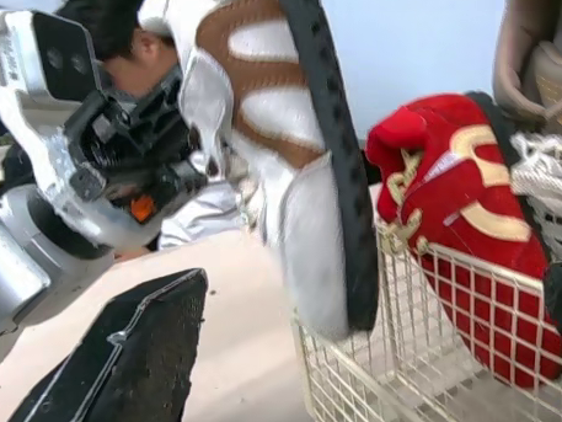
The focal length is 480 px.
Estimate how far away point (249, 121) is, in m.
0.177
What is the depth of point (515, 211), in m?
0.238
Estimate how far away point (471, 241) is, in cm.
23.7
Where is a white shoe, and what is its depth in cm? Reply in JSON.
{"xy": [237, 6], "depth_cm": 16.9}
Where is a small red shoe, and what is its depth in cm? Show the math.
Pixel: (443, 153)
Opposite edges: (424, 98), (502, 380)
Apparent size = √((502 − 424)² + (380 − 98)²) = 293 px
Real size ≈ 15.1 cm
Depth = focal length × real size ÷ apparent size = 480 × 15.1 ÷ 293 = 24.7 cm
